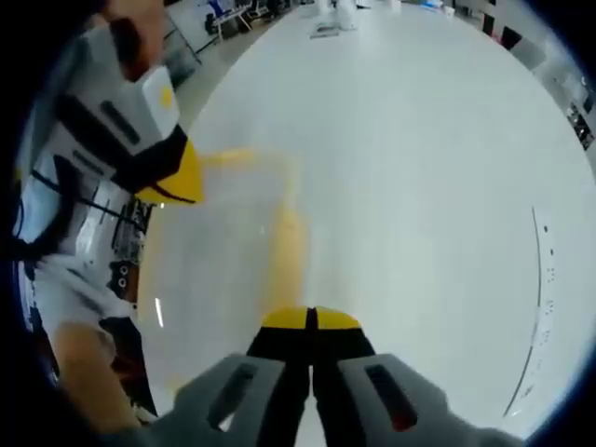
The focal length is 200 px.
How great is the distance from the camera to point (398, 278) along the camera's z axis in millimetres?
145

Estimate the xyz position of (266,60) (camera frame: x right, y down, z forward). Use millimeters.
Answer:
(-96, -377, 333)

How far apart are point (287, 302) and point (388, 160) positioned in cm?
16.7

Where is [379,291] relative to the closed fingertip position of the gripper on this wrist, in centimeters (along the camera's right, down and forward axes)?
(4.7, 0.1, 1.8)

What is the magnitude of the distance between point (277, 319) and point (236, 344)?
0.113 meters

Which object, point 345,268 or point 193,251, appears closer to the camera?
point 345,268

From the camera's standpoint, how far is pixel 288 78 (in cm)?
27.5

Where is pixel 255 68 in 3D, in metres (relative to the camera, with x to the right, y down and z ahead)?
(-0.119, -0.350, 0.330)

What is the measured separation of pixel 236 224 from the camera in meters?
0.201

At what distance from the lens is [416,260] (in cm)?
14.5

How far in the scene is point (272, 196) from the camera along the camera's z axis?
19.9cm

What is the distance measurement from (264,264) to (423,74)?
36.5cm

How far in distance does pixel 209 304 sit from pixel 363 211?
0.606ft

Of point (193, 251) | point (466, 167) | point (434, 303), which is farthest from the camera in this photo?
point (193, 251)

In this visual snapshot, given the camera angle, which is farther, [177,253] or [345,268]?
[177,253]

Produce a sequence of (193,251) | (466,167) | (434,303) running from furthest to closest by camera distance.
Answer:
(193,251)
(466,167)
(434,303)

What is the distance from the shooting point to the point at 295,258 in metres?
0.173

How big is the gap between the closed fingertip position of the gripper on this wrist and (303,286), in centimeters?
3.9

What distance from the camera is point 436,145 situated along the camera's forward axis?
171 mm

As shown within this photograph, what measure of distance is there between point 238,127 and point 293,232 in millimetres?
193

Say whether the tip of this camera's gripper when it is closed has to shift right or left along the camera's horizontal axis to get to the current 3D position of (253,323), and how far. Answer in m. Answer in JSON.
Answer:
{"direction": "left", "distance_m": 0.062}

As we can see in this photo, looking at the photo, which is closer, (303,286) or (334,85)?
(303,286)

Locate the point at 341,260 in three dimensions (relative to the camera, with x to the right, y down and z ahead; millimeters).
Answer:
(28, 31, 162)

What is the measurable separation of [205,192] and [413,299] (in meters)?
0.261

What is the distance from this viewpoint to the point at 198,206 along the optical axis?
0.743 feet

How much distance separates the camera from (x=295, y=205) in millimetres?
189

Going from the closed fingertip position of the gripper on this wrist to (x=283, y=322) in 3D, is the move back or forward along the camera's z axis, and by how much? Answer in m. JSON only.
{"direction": "back", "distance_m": 0.038}
